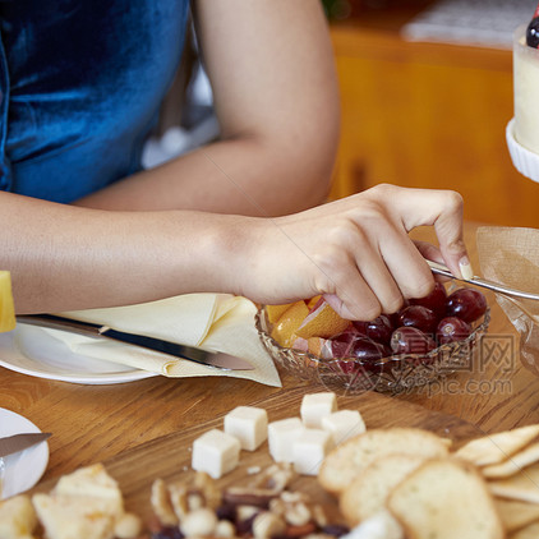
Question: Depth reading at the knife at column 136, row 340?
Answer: 1102 mm

